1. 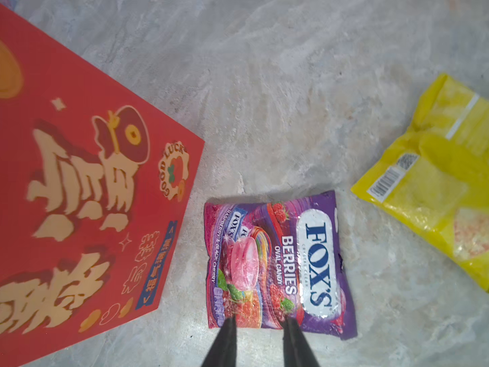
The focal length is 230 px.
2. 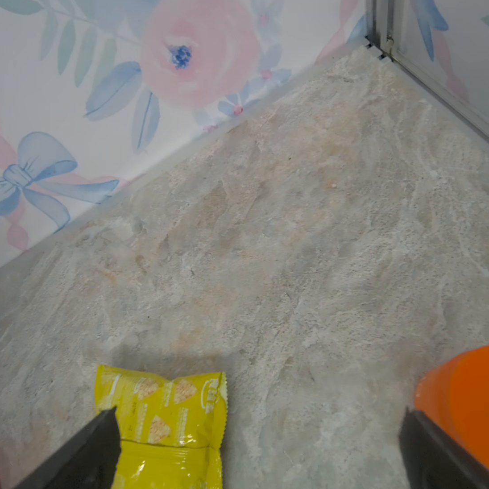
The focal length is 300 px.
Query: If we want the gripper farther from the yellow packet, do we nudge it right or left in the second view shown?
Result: Right.
